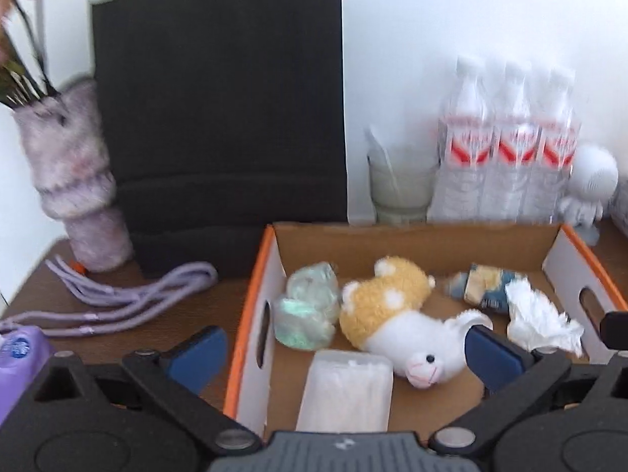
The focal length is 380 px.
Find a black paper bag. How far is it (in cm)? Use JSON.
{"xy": [217, 100], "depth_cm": 31.2}
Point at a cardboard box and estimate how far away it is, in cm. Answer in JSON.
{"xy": [252, 302], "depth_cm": 28.9}
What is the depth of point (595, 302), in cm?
30.9
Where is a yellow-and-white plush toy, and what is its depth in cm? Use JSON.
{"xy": [388, 307], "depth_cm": 30.6}
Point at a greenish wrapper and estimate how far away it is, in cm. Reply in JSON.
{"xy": [310, 302], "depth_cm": 31.6}
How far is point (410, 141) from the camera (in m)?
0.455
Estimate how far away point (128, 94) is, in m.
0.300
